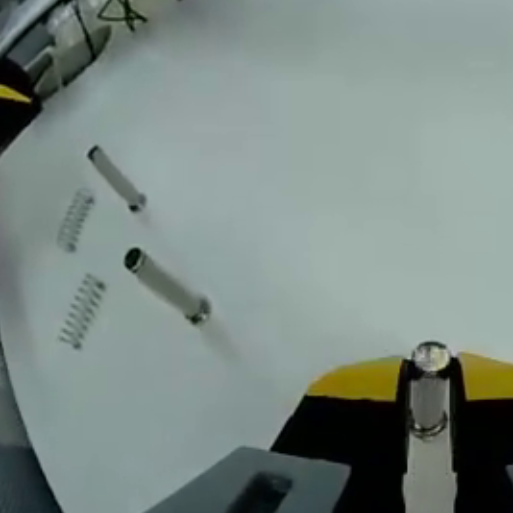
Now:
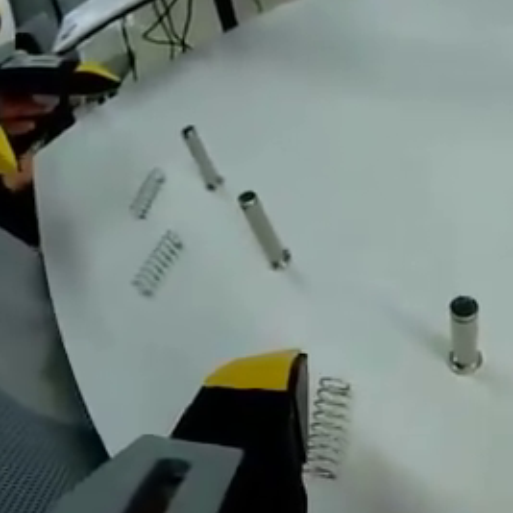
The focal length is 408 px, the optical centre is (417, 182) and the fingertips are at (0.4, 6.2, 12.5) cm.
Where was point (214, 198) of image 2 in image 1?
[137, 223]
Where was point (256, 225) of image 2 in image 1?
[155, 283]
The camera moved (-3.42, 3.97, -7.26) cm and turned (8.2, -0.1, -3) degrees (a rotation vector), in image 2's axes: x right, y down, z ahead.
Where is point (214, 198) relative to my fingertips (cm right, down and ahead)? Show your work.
Same point in image 1: (137, 223)
Lens distortion: too large to triangulate
Depth ≈ 30.9 cm
Right of the camera ≈ -16.9 cm
Down from the camera ≈ 1.4 cm
Offset = (right, down, depth) - fingertips = (-16.9, 1.4, 30.9) - (0.4, 6.2, 12.5) = (-17.3, -4.8, 18.4) cm
Between the fingers? no
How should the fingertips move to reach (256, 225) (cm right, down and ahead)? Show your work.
Same point in image 1: (155, 283)
Lens distortion: too large to triangulate
Depth ≈ 22.6 cm
Right of the camera ≈ -9.5 cm
Down from the camera ≈ 2.6 cm
Offset = (right, down, depth) - fingertips = (-9.5, 2.6, 22.6) - (0.4, 6.2, 12.5) = (-9.9, -3.6, 10.1) cm
Between the fingers? no
